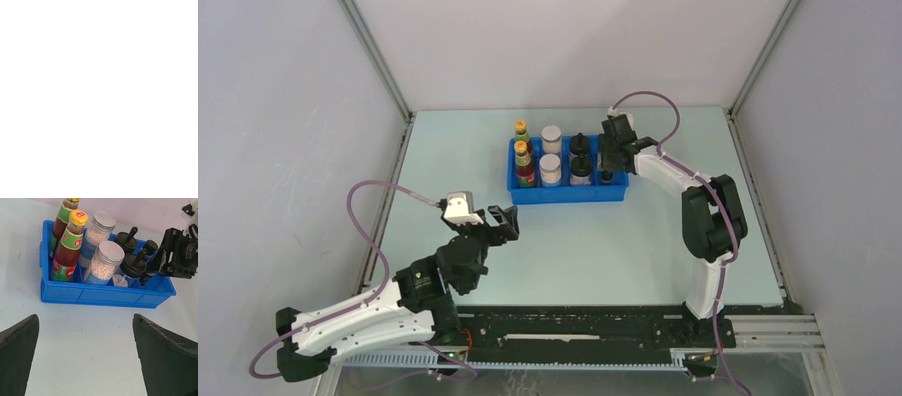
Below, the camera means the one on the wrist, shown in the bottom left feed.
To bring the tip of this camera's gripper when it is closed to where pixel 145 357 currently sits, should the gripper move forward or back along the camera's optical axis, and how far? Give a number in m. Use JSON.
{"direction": "back", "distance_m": 0.029}

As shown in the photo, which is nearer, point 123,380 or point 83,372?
point 83,372

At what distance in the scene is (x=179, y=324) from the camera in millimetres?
549

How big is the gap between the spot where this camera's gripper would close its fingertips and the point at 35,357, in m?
0.244

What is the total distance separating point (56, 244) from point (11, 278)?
134 millimetres

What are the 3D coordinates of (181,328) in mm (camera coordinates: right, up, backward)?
(247, -93, -544)

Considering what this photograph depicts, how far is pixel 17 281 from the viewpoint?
0.409 m

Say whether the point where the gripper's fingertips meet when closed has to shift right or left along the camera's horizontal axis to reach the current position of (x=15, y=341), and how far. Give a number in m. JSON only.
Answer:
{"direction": "left", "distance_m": 0.035}

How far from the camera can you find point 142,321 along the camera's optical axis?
0.414 ft

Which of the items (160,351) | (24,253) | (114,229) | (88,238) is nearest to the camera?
(160,351)

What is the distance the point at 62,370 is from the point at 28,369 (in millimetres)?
249

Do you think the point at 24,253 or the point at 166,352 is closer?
the point at 166,352

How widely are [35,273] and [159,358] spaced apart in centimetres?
40.6

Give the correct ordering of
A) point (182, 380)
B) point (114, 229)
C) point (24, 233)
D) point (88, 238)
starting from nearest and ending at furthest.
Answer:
point (182, 380) < point (88, 238) < point (24, 233) < point (114, 229)

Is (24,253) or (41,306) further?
(24,253)

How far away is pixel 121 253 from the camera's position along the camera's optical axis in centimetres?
36.1

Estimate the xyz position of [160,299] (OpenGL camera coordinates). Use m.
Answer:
(0.166, -0.006, -0.491)

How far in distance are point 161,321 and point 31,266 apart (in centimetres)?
39.6

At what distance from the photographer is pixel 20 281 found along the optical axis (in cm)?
41.3

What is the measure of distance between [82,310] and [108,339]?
9.5cm

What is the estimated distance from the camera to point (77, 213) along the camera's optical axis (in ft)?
1.011

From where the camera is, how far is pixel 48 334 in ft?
1.226

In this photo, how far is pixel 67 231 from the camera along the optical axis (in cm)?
32.5

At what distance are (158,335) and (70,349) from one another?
1.006 feet

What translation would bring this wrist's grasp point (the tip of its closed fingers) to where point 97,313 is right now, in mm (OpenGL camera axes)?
(8, -24, -304)

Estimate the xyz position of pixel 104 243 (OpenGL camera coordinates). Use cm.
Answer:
(1.2, 10.8, -35.9)

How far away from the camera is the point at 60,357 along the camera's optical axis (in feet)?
1.178
